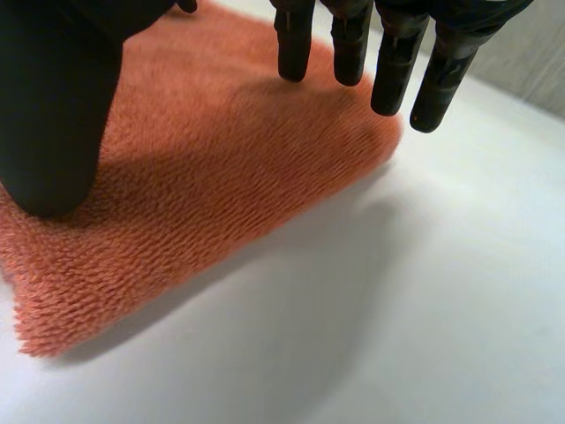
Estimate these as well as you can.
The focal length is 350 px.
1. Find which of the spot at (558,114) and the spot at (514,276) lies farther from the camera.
the spot at (558,114)
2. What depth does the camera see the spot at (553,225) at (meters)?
0.228 meters
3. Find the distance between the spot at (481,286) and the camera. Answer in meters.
0.166 meters
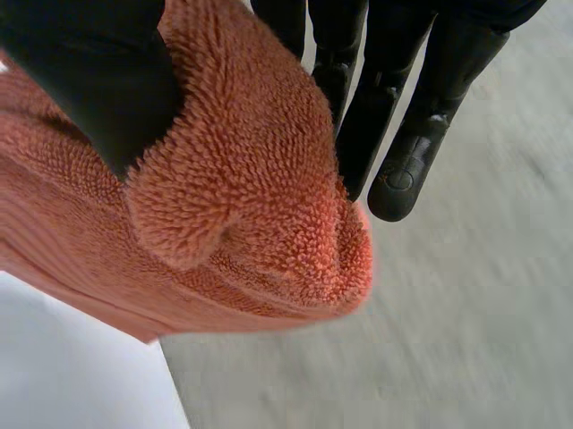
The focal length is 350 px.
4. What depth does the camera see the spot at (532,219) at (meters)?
0.446 meters
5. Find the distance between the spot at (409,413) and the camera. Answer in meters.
0.421 meters
